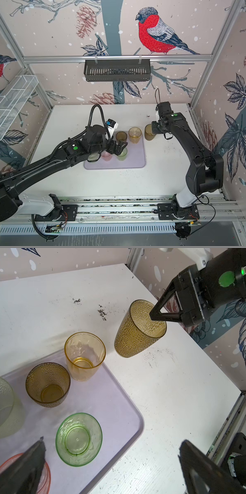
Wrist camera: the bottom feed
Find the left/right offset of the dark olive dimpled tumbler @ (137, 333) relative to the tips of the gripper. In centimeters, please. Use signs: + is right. 4.7
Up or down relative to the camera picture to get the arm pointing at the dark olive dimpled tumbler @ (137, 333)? up
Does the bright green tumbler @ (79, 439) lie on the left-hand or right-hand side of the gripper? left
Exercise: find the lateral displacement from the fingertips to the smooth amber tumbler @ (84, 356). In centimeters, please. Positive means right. -6.9
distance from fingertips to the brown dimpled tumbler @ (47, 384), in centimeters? 26.1
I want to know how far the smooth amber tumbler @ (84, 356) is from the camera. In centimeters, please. 36.8
